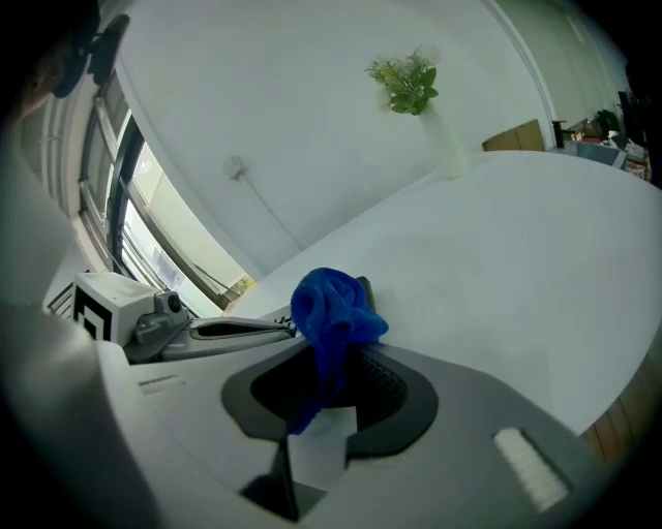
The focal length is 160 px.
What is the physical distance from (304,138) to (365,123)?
10.12 inches

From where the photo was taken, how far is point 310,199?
0.668 m

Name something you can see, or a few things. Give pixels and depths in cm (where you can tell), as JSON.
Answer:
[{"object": "cloth", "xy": [331, 303], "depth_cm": 9.6}, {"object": "potted plant", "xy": [410, 82]}]

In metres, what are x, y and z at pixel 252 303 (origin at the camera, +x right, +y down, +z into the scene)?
(-0.292, 0.162, 0.520)

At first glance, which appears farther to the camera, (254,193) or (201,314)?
(201,314)

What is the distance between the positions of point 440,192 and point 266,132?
27.30 inches

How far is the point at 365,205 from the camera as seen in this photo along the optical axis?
674mm

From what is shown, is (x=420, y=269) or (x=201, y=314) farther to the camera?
(x=201, y=314)

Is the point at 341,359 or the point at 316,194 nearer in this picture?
the point at 341,359

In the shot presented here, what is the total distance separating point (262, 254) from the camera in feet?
2.605

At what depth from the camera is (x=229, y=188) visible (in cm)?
63.5

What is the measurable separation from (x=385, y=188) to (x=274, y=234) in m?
0.562

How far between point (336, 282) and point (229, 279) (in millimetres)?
1650

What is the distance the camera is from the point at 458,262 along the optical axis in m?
0.148

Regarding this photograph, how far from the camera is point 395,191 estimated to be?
0.639 metres

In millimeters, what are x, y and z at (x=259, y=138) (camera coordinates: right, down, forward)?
(-321, -518, 540)

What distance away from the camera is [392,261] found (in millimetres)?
228

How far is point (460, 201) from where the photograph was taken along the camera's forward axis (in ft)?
0.725
